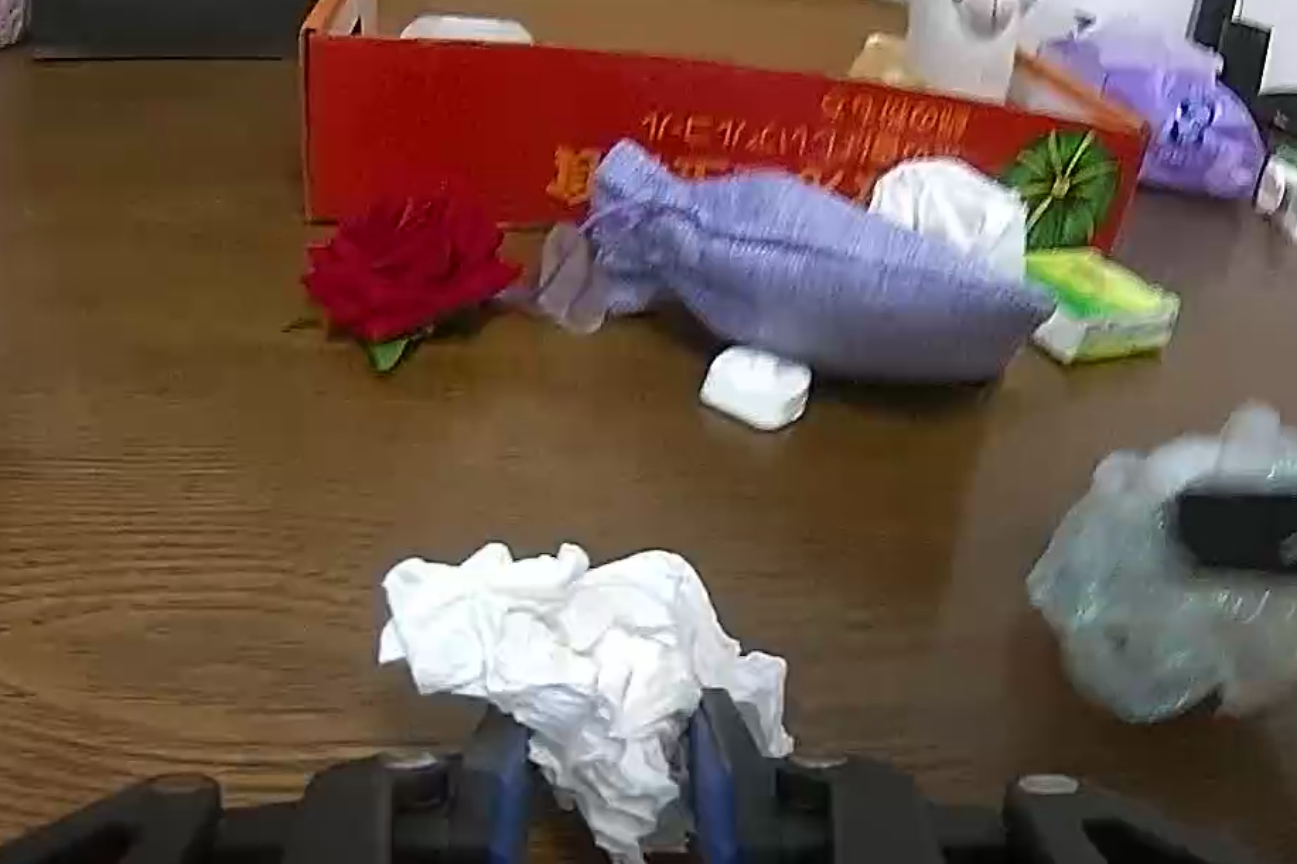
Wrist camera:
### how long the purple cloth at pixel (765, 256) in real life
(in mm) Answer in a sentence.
The physical length of the purple cloth at pixel (765, 256) comes to roughly 130 mm.

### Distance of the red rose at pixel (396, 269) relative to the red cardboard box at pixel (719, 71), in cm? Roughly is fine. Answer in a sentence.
The distance separating the red cardboard box at pixel (719, 71) and the red rose at pixel (396, 269) is roughly 13 cm.

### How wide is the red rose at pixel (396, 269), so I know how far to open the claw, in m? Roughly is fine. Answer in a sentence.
The span of the red rose at pixel (396, 269) from edge to edge is 0.05 m.

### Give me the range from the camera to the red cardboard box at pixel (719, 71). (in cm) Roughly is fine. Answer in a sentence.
The red cardboard box at pixel (719, 71) lies at roughly 34 cm from the camera.

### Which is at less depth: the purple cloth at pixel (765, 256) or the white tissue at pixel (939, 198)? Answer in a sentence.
Between the purple cloth at pixel (765, 256) and the white tissue at pixel (939, 198), the one more in the foreground is the purple cloth.

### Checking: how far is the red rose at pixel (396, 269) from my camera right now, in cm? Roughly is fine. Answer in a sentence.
The camera sees the red rose at pixel (396, 269) at a depth of 28 cm.

